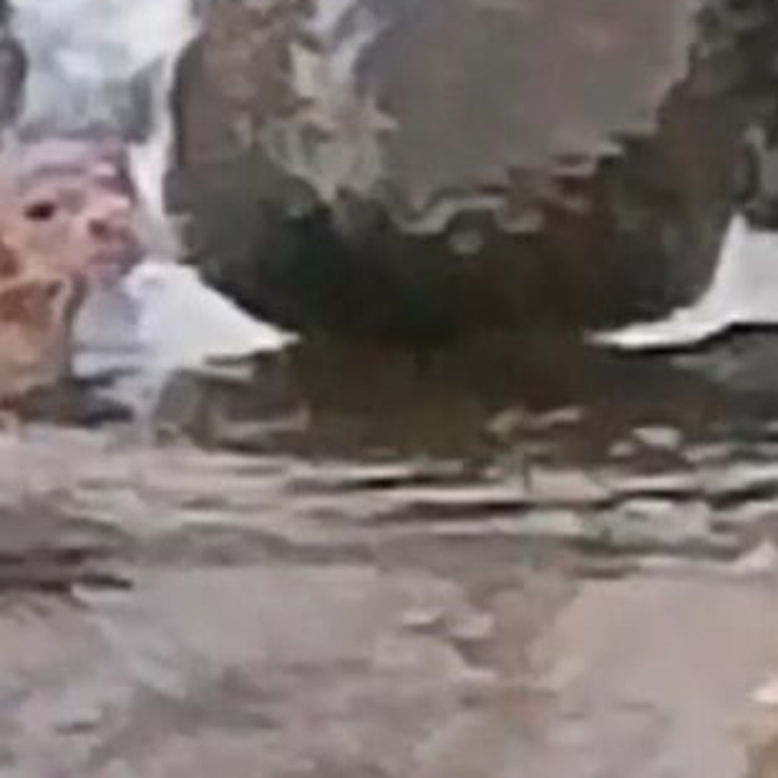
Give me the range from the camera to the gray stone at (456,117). Approximately 3.89 m.
